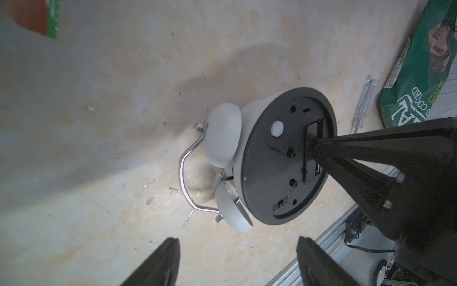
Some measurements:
To bring the tool in line with the dark green foil bag at (420, 74), nudge it right.
